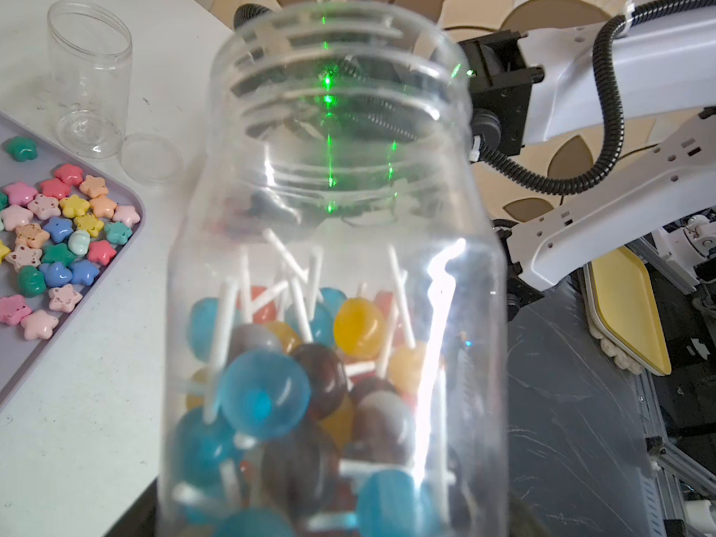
Say the depth of point (x=620, y=72). Answer in cm. Reply in plain English. -> It's about 26.7 centimetres away.
If I drew a straight line from point (x=90, y=69) to point (x=504, y=52), how long would it be, in cm? Reply in plain English. -> Around 34.1 centimetres.
Where along the depth axis is point (x=121, y=378), counting from the camera, in cm? Reply in plain English. -> The depth is 30.4 centimetres.
Give me the depth of point (x=170, y=349). Answer in cm. Reply in plain English. -> Roughly 7.9 centimetres.
In this image, which is closer: point (x=90, y=69) or point (x=148, y=132)? Reply in plain English. -> The closer one is point (x=90, y=69).
Report the depth value at point (x=93, y=382). Answer in cm. Reply in plain English. -> It's about 29.2 centimetres away.
